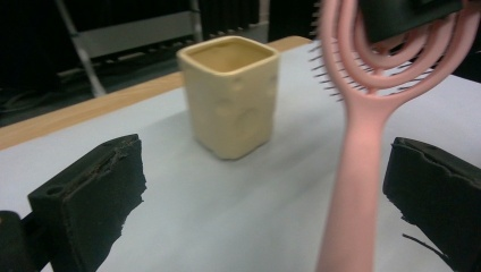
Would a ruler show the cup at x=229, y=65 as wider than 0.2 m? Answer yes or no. no
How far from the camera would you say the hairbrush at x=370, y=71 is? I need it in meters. approximately 0.131 m
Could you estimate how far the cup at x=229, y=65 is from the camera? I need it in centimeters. approximately 29.8 cm
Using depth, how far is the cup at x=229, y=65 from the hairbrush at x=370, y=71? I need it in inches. approximately 7.6 in
